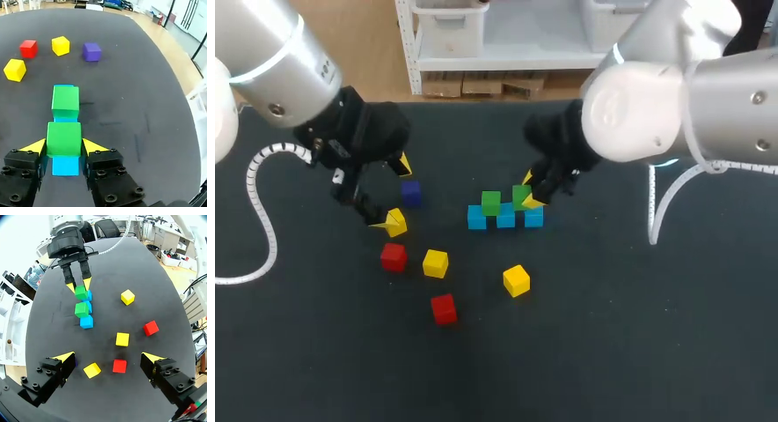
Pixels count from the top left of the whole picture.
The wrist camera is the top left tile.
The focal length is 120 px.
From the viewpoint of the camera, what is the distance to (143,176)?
164 mm

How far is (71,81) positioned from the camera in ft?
0.70

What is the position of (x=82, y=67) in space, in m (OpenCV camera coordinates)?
(-0.042, -0.073, 0.236)

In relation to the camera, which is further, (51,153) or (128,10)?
(128,10)

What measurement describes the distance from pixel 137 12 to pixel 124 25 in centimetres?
425.2

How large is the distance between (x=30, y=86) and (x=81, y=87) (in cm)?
9.4

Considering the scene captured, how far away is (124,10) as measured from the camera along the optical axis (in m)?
3.00

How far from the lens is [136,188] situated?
0.05 meters

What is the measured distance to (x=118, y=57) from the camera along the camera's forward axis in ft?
0.93

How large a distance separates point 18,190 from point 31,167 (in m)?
0.02

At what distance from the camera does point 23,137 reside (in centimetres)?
14.2

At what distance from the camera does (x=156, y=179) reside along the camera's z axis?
167 mm

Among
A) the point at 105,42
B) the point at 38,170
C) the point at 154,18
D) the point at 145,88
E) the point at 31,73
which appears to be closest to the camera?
the point at 38,170

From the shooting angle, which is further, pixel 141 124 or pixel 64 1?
pixel 64 1

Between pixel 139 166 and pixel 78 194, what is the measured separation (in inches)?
3.97

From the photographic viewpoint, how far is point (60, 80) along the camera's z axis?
0.21m

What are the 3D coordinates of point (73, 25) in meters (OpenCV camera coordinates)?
(-0.080, -0.254, 0.326)
